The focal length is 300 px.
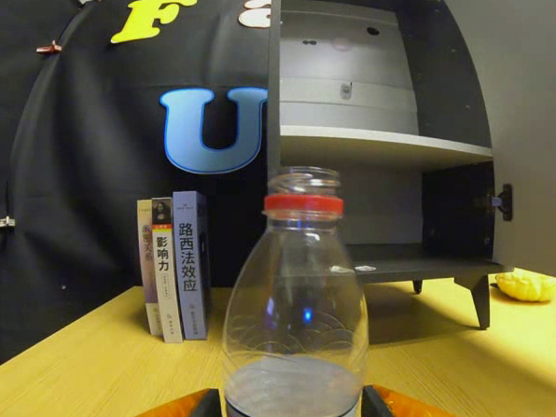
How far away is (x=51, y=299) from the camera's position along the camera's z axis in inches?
28.34

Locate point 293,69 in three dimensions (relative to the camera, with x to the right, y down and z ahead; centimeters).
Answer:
(3.4, -39.3, 66.6)

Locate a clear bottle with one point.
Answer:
[293, 322]

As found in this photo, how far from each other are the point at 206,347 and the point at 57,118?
915mm

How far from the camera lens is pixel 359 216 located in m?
0.639

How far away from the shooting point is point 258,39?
2.826 ft

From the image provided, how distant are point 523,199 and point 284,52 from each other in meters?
0.643

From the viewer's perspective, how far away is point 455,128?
0.512 m

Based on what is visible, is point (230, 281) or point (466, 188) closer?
point (466, 188)

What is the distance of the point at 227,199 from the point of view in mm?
812

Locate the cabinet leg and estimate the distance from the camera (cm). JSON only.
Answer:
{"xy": [481, 301], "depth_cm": 39.7}

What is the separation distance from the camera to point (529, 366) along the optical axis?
0.250 metres

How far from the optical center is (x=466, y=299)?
55.6cm

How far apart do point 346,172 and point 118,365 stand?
23.55 inches

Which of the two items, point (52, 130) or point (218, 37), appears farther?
point (218, 37)

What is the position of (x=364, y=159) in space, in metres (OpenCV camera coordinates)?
(0.157, -0.105, 0.530)

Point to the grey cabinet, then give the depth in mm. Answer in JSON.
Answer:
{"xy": [347, 149], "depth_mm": 445}

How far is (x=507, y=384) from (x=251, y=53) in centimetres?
109.5

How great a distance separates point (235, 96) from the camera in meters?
0.825

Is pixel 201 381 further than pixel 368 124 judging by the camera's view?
No

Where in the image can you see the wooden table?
(534,368)
